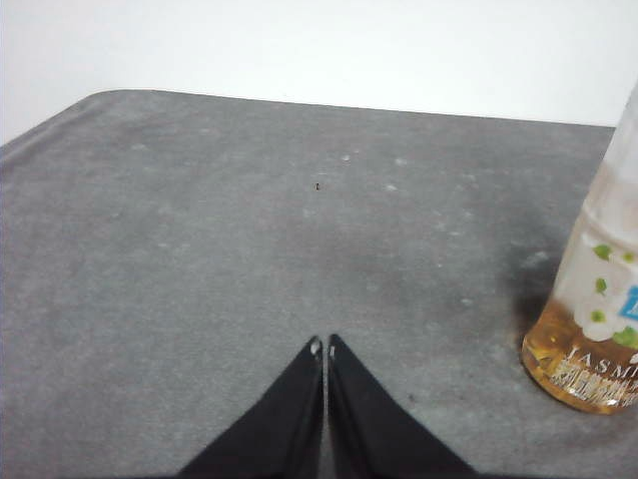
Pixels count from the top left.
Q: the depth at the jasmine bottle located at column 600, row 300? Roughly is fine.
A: 20 cm
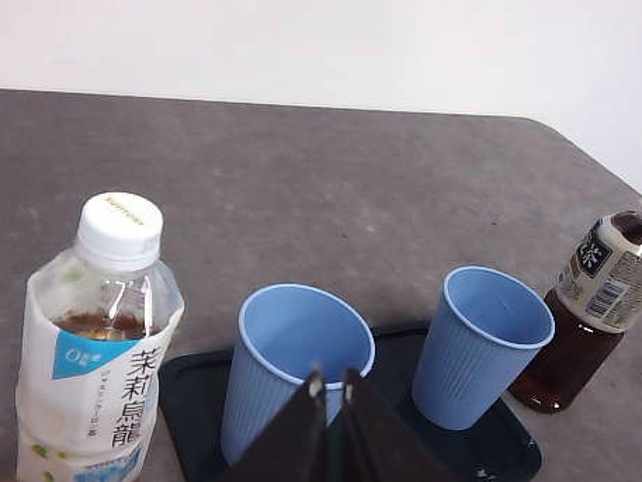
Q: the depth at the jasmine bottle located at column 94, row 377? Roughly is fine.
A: 26 cm
